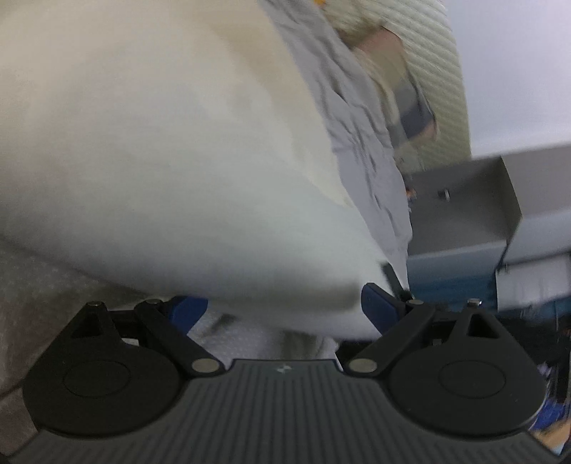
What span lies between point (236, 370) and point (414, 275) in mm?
2267

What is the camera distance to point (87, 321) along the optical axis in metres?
0.070

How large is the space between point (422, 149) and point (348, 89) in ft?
2.940

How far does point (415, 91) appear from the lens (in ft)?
3.188

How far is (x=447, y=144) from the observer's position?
1.272 meters

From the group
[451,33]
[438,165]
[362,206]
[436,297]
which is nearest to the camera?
[362,206]

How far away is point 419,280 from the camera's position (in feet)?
7.010

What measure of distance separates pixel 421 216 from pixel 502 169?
0.725m

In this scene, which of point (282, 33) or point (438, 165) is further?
point (438, 165)

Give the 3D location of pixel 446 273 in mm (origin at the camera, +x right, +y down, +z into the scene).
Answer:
(1343, 419, 1931)

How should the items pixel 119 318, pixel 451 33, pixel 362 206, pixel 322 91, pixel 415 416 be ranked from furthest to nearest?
pixel 451 33 → pixel 362 206 → pixel 322 91 → pixel 119 318 → pixel 415 416

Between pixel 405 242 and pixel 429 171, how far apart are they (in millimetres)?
781

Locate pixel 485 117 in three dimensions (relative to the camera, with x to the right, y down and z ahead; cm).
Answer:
(117.3, -62.9, 116.0)

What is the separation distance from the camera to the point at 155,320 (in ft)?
0.260

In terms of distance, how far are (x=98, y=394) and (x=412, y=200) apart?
6.547ft

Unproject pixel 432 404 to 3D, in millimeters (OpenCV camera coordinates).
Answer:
(32, 39, 42)

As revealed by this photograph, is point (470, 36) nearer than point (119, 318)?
No

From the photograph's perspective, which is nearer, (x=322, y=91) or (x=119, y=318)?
(x=119, y=318)

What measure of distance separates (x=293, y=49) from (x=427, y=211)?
171.1 cm

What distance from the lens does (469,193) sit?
1.636m

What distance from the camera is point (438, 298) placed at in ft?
6.991

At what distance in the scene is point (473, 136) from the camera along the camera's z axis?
1308 millimetres

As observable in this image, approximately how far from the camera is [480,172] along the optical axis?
4.756 feet
